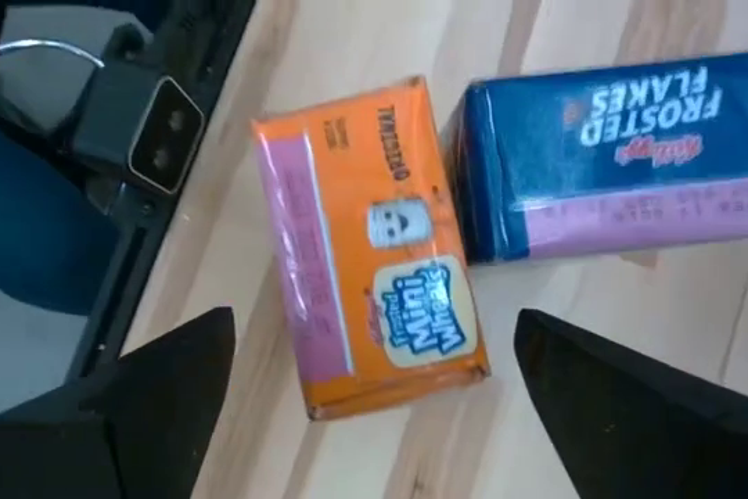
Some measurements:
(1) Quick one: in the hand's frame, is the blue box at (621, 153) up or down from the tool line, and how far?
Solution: Up: 1.7 in
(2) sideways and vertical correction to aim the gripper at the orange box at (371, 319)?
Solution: Left: 0.1 in, up: 0.3 in
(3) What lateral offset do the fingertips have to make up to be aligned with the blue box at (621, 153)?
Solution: Right: 2.1 in
